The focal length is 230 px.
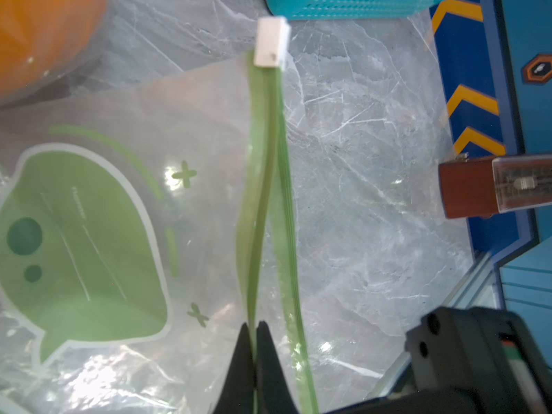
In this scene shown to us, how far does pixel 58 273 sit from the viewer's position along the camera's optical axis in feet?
0.414

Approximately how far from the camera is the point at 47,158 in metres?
0.124

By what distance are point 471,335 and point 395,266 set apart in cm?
26.8

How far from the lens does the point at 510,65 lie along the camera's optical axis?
455mm

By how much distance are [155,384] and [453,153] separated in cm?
56.9

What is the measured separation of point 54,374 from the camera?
125 mm

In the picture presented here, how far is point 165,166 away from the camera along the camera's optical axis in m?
0.165

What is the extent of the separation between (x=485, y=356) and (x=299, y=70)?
0.820 feet

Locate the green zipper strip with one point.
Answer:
[263, 161]

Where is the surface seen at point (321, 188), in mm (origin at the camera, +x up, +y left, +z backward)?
(20, -49, -261)

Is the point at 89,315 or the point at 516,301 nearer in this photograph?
the point at 89,315

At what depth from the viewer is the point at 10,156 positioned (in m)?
0.115

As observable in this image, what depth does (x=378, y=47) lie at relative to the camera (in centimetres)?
34.1

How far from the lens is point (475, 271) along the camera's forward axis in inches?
19.99

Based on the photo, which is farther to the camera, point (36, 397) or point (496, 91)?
point (496, 91)

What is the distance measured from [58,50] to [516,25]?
25.93 inches

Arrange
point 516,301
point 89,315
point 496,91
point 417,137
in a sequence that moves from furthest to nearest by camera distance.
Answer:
point 516,301, point 496,91, point 417,137, point 89,315

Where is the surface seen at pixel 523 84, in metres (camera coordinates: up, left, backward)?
(0.205, -0.439, -0.450)
